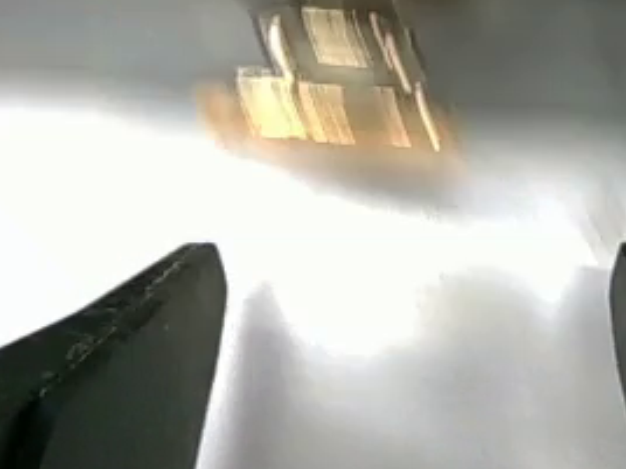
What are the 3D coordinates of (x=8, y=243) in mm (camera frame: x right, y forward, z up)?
(-58, 184, -1)

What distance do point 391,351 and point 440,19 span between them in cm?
6.5

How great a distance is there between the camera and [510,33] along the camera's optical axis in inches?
7.00

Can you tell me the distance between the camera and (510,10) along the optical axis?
0.584 feet

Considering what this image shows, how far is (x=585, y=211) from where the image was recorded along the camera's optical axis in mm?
173

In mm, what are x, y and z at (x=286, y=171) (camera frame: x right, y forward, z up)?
(-5, 180, 12)

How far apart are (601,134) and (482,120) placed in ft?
0.077

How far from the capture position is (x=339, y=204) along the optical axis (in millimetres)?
178

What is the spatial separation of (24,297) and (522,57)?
0.106 metres

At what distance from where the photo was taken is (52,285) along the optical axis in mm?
182

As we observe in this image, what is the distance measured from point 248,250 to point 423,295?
34 mm

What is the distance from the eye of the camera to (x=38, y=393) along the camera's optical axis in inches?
3.54

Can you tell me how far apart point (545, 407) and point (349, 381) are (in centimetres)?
3.7

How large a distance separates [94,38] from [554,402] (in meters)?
0.114

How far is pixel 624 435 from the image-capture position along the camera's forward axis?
0.169 meters

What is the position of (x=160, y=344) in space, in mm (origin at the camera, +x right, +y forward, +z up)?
(-19, 119, -13)

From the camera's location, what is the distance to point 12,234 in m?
0.184

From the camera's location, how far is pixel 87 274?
18.2 cm
